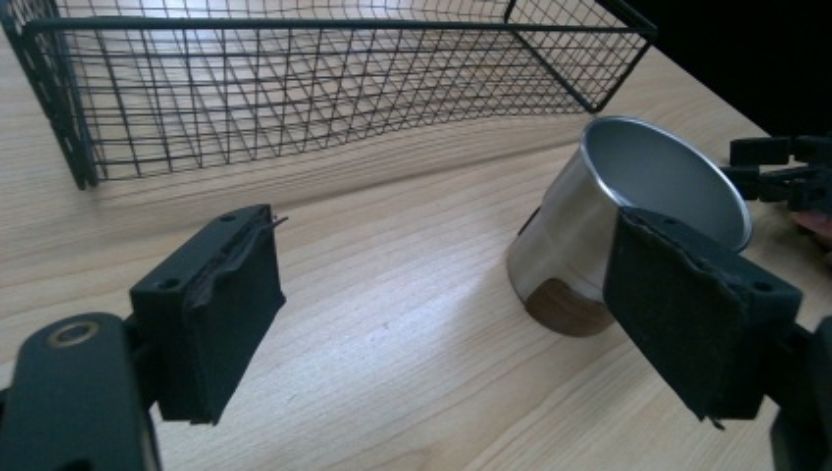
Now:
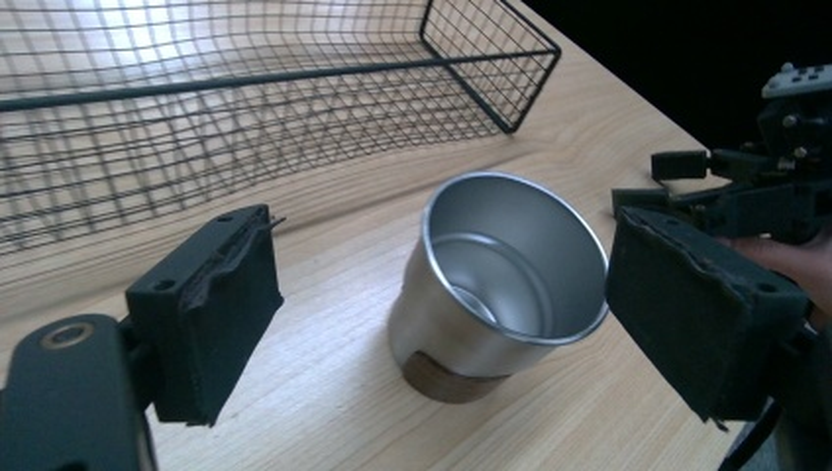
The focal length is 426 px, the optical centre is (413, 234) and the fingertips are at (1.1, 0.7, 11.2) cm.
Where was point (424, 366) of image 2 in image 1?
[556, 292]
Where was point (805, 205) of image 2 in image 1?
out of view
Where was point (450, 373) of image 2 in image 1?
[581, 298]
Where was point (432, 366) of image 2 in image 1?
[565, 291]
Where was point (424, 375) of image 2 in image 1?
[554, 302]
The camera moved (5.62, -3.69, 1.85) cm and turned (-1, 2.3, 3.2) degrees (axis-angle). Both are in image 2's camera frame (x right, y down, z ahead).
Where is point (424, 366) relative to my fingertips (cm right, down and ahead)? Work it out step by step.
In image 1: (556, 292)
Lens distortion: small
Without the rotation = (556, 292) rotated by (1, -2.3, -3.2) degrees = (540, 276)
Shift in x = 540 − 424 = 116 px
Pixels from centre = 540 − 413 = 127 px
Depth = (focal length × move right − pixels from centre × move ahead) ÷ shift = (426 × 5.62 − 127 × 1.85) ÷ 116 = (2394.12 − 234.95) ÷ 116 = 2159.17 ÷ 116 = 18.6 cm
Right of the camera = (x − centre x) × depth ÷ focal length = (424 − 413) × 18.6 ÷ 426 = 0.5 cm
Down from the camera = (y − centre y) × depth ÷ focal length = (366 − 234) × 18.6 ÷ 426 = 5.8 cm
From the fingertips = (right, down, depth) − fingertips = (0.5, 5.8, 18.6) − (1.1, 0.7, 11.2) = (-0.6, 5.1, 7.4) cm
Between the fingers? no
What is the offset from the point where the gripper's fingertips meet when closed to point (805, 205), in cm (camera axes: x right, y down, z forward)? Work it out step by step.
In image 1: out of view, so can't triangulate
Depth ≈ 24.3 cm
Right of the camera ≈ 22.6 cm
Down from the camera ≈ -1.7 cm
From the fingertips = (right, down, depth) − fingertips = (22.6, -1.7, 24.3) − (1.1, 0.7, 11.2) = (21.5, -2.4, 13.1) cm
Between the fingers? no
